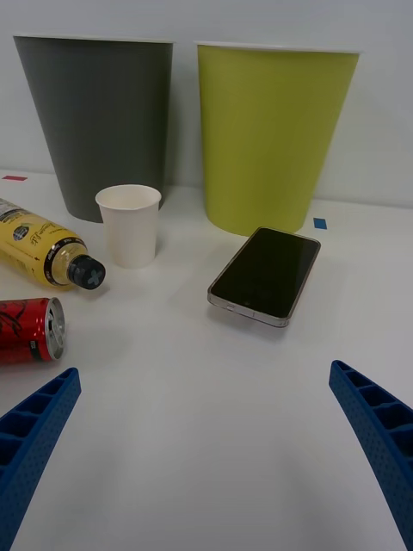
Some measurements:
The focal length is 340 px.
> Between the spot at (239,495) and the spot at (363,187), what's closest to the camera?
1) the spot at (239,495)
2) the spot at (363,187)
1
> Between the spot at (348,448) and the spot at (329,79), what's closest to the camera?
1) the spot at (348,448)
2) the spot at (329,79)
1
> Between the spot at (275,86) and the spot at (237,210), what's closest to the camera?
1) the spot at (275,86)
2) the spot at (237,210)
1
